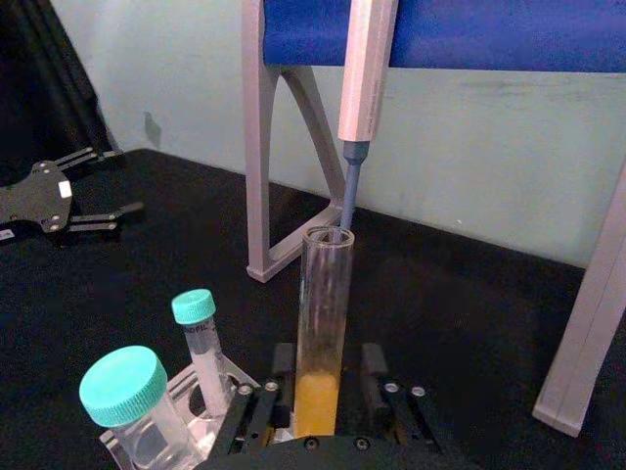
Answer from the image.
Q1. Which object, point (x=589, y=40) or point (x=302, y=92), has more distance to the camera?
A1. Point (x=302, y=92).

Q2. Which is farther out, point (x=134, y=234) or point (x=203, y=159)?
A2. Point (x=203, y=159).

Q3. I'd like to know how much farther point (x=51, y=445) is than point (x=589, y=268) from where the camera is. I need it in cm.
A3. Around 6.9 cm.

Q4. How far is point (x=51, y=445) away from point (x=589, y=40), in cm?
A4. Around 40.8 cm.

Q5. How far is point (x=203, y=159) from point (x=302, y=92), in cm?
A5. Around 38.4 cm.

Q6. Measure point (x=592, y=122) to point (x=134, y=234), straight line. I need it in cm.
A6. Around 51.5 cm.

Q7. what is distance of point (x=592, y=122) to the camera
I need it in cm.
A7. Around 30.1 cm.

